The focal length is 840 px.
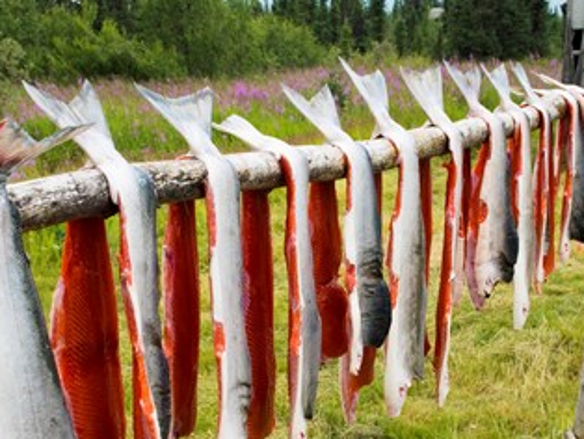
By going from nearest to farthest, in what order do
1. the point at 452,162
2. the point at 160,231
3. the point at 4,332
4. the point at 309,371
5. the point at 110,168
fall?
the point at 4,332 → the point at 110,168 → the point at 309,371 → the point at 452,162 → the point at 160,231

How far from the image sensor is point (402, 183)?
228 cm

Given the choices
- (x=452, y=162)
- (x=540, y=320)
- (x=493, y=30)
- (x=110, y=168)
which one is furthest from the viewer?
(x=493, y=30)

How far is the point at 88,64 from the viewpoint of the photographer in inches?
1043

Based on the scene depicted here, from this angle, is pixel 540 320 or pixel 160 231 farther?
pixel 160 231

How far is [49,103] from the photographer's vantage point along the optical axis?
147 cm

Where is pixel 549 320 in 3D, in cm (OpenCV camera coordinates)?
(175, 71, 596)

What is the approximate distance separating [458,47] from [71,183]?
43122mm

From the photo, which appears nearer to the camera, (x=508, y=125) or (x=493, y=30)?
(x=508, y=125)

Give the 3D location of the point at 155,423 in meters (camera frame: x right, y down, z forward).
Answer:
(-0.25, 0.37, 1.50)

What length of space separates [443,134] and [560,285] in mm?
4769

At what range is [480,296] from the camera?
2.96 metres

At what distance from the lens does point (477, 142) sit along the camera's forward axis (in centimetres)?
277

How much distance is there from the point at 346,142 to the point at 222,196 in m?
0.54

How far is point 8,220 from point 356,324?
105cm

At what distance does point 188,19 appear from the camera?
90.8 ft

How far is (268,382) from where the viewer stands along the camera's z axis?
79.0 inches

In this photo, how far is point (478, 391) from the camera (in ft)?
15.8

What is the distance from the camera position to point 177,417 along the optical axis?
1914mm

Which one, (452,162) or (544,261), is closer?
(452,162)

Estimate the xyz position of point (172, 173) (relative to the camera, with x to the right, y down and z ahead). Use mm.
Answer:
(-234, -88, 1642)

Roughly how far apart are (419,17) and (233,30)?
129 feet

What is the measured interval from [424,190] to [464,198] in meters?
0.34
